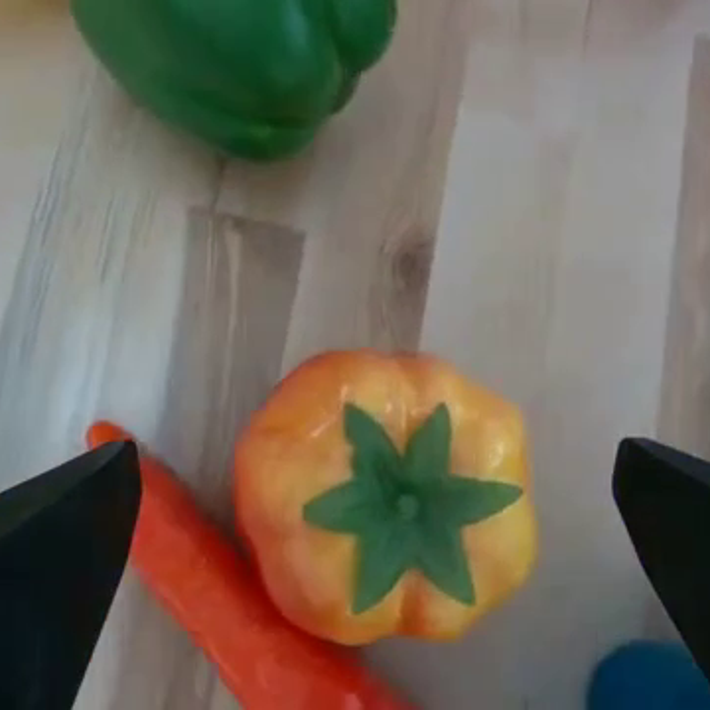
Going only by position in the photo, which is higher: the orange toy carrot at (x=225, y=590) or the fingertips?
the fingertips
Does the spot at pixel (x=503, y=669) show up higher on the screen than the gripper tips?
no
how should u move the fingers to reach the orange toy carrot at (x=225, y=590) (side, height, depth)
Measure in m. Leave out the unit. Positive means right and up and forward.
(-0.035, -0.059, +0.042)
